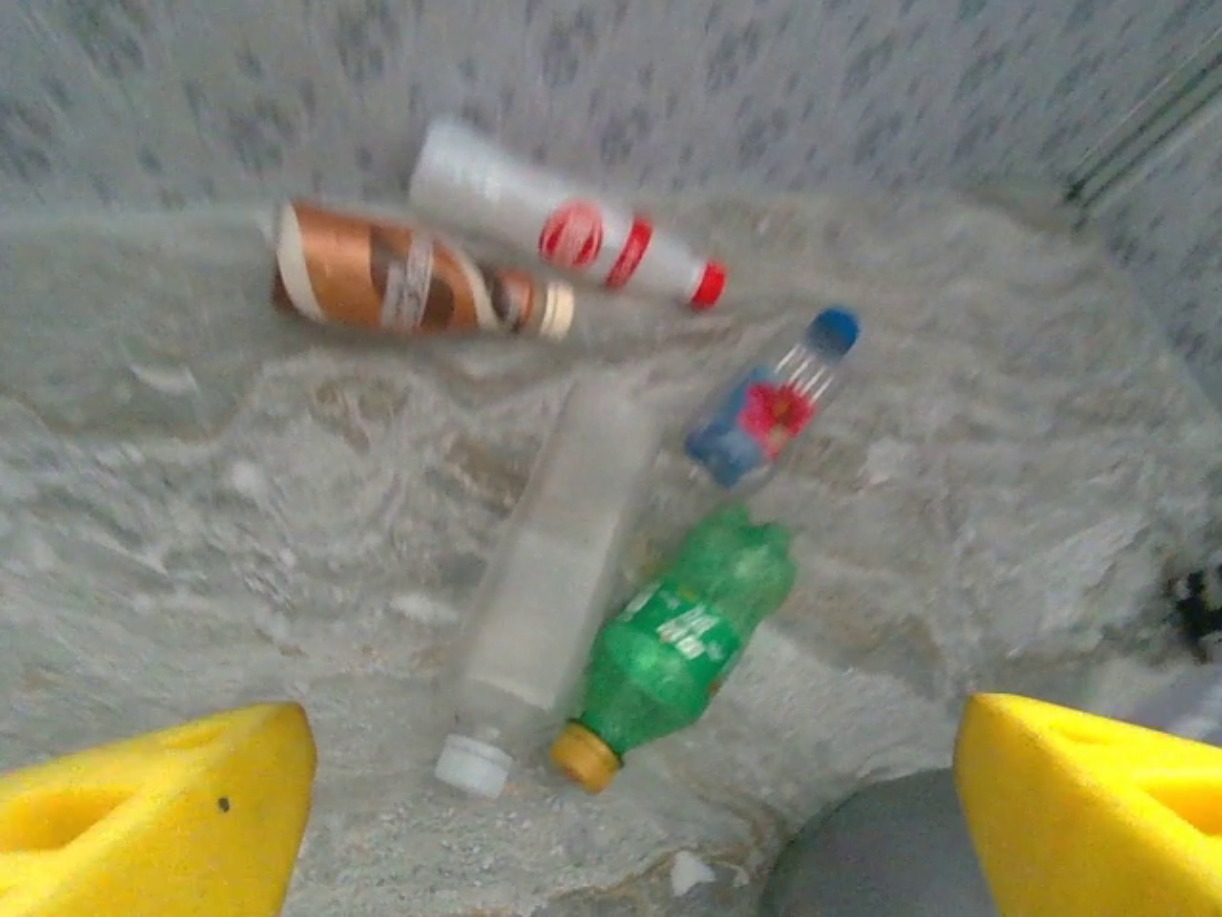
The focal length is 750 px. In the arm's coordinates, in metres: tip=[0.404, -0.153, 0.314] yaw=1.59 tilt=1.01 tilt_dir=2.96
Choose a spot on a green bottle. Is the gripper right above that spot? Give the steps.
Green bottle: at (688, 621)
Where the gripper would land: (436, 855)
Gap right in the picture: about 0.097 m
Gap up in the picture: about 0.095 m
Picture right, in the arm's axes = (cos(yaw), sin(yaw)) = (cos(1.59), sin(1.59)) = (-0.019, 1.000)
Picture up, in the arm's axes = (-sin(yaw), cos(yaw)) = (-1.000, -0.019)
Move = gap right * picture right + gap up * picture up = 0.097 * (-0.019, 1.000) + 0.095 * (-1.000, -0.019) = (-0.097, 0.095) m
Goal = tip + move = (0.404, -0.153) + (-0.097, 0.095) = (0.307, -0.058) m
Length of the move = sqrt((-0.097)^2 + 0.095^2) = 0.136 m
Lined up (within 0.02 m)? 0.136 >= 0.02, so no
